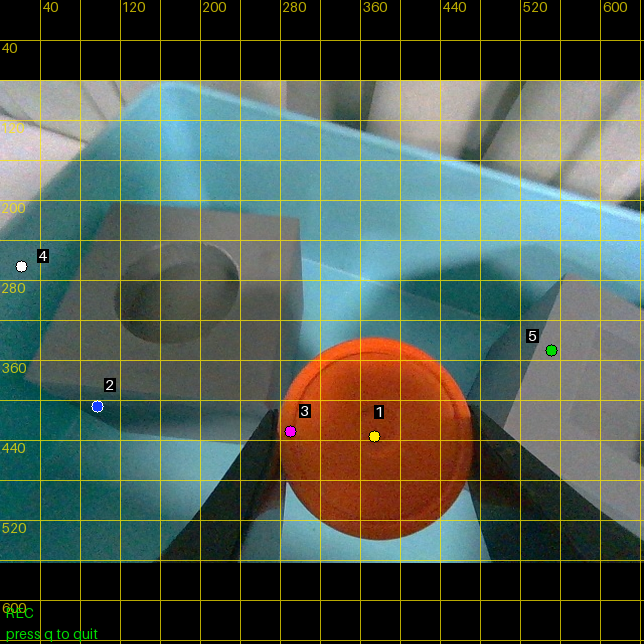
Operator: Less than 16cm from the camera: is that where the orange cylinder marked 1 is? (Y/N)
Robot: Y
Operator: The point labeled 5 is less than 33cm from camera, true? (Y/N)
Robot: Y
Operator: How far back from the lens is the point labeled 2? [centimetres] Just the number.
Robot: 17.1
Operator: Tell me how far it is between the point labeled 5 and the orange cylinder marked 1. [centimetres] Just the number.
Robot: 11.0
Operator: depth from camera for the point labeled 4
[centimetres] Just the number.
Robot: 16.3
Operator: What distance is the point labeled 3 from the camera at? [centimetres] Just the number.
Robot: 8.9
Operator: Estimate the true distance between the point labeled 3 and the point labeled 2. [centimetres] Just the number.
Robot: 12.1
